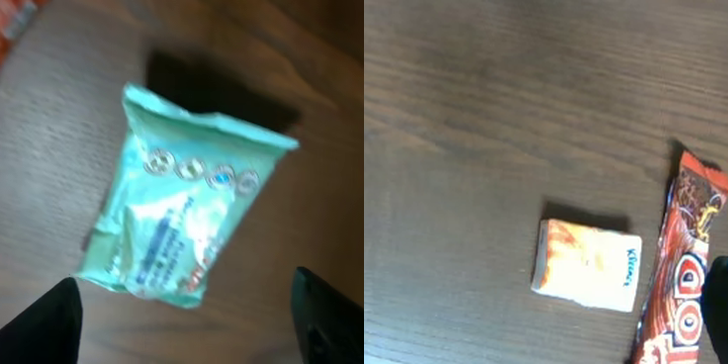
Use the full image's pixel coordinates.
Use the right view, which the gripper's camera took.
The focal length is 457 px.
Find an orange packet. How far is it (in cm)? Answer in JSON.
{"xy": [591, 265], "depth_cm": 32.8}
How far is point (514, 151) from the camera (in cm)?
37.5
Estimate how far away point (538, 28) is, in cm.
40.4
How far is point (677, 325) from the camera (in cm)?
33.0
